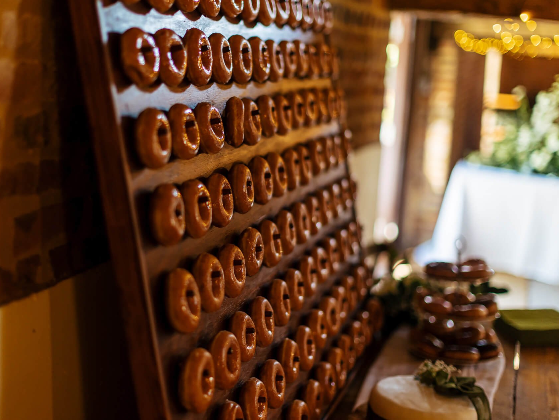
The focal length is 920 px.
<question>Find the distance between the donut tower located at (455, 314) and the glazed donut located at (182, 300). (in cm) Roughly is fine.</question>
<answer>Approx. 97 cm</answer>
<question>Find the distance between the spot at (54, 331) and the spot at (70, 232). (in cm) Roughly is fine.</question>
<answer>Approx. 16 cm</answer>
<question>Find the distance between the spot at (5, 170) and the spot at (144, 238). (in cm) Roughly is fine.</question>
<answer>Approx. 24 cm</answer>
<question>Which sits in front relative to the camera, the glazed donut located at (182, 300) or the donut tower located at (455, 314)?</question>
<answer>The glazed donut</answer>
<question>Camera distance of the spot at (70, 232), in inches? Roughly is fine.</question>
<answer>Approx. 59 in</answer>
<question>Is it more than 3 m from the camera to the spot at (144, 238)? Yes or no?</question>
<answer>No</answer>
